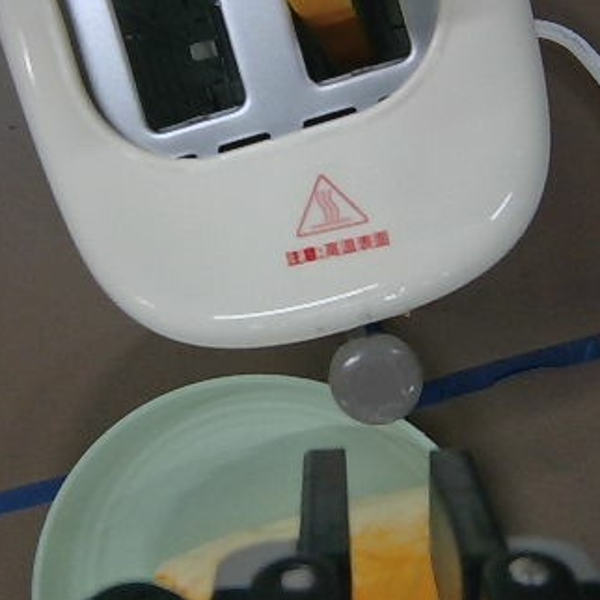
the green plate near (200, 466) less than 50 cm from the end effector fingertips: Yes
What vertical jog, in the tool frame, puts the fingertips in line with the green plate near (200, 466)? 7.7 cm down
